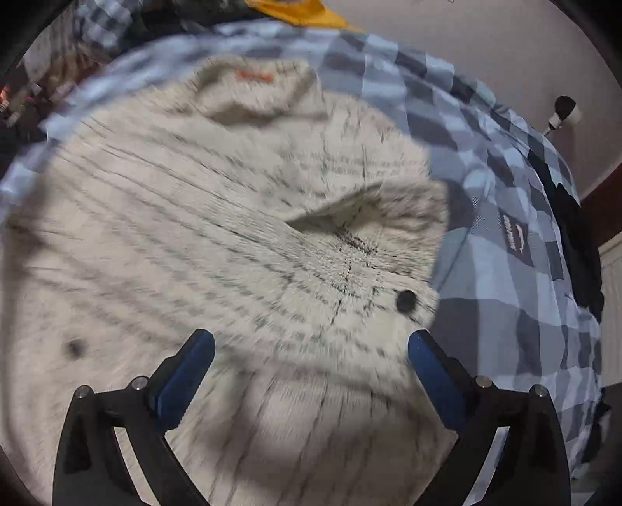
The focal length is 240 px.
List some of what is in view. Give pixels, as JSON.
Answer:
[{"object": "cream shirt", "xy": [218, 234]}]

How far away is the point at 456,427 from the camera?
5.8cm

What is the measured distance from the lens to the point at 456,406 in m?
0.064
